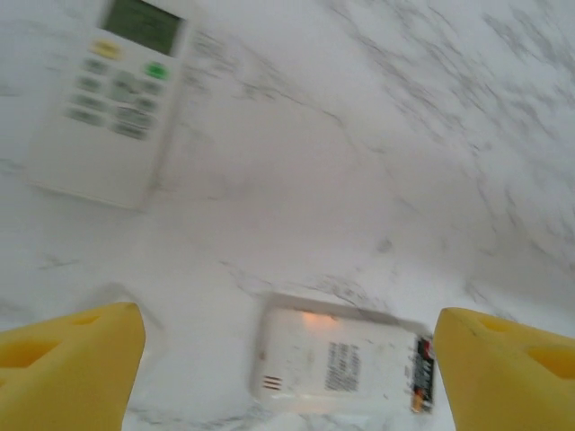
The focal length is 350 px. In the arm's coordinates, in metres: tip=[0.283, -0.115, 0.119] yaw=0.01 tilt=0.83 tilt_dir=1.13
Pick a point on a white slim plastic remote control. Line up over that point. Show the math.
White slim plastic remote control: pixel (96, 147)
Where the gripper would land: (205, 305)
Offset right in the image ≈ -0.061 m
Offset up in the image ≈ 0.077 m
Image right, in the arm's axes = (cos(yaw), sin(yaw)) = (cos(0.01), sin(0.01)) = (1.000, 0.010)
Image up, in the arm's axes = (-sin(yaw), cos(yaw)) = (-0.010, 1.000)
Move = offset right × image right + offset up × image up = -0.061 × (1.000, 0.010) + 0.077 × (-0.010, 1.000) = (-0.062, 0.076) m
Goal = tip + move = (0.283, -0.115) + (-0.062, 0.076) = (0.221, -0.039) m
Length of the move = √((-0.062)² + 0.076²) = 0.098 m
Lined up to begin with (within 0.02 m)? 0.098 ≥ 0.02, so no
